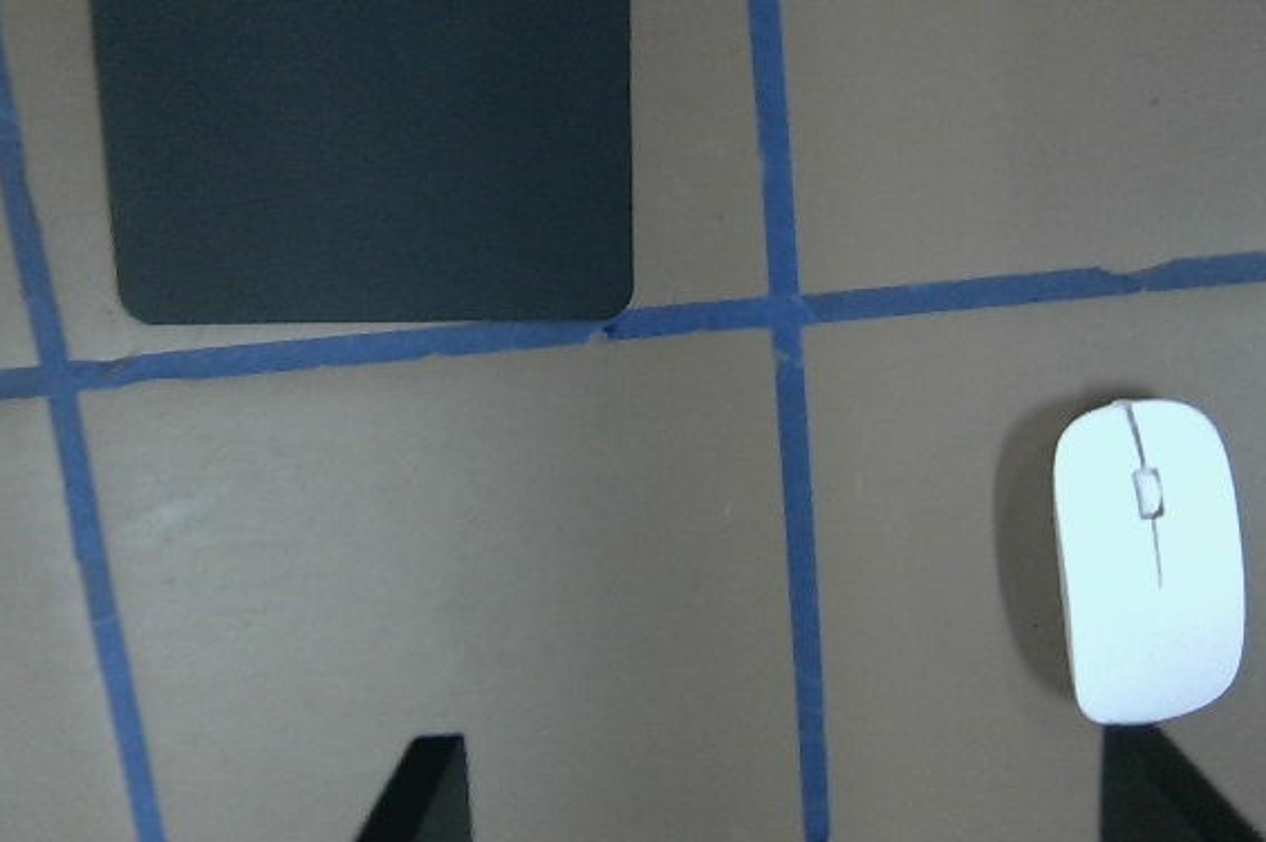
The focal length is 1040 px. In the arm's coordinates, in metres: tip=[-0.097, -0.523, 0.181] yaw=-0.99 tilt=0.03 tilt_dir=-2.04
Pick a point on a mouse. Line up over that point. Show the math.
Mouse: at (1148, 511)
Spot straight below the gripper: (730, 472)
Offset right in the image ≈ 0.130 m
Offset up in the image ≈ -0.010 m
Image right, in the arm's axes = (cos(yaw), sin(yaw)) = (cos(-0.99), sin(-0.99)) = (0.549, -0.836)
Image up, in the arm's axes = (-sin(yaw), cos(yaw)) = (0.836, 0.549)
Move = offset right · image right + offset up · image up = 0.130 · (0.549, -0.836) + (-0.010) · (0.836, 0.549) = (0.063, -0.114) m
Target = tip + move = (-0.097, -0.523) + (0.063, -0.114) = (-0.034, -0.637) m
Distance to move = √(0.063² + (-0.114)²) = 0.130 m
Lined up before moving (within 0.02 m)? 0.130 ≥ 0.02, so no
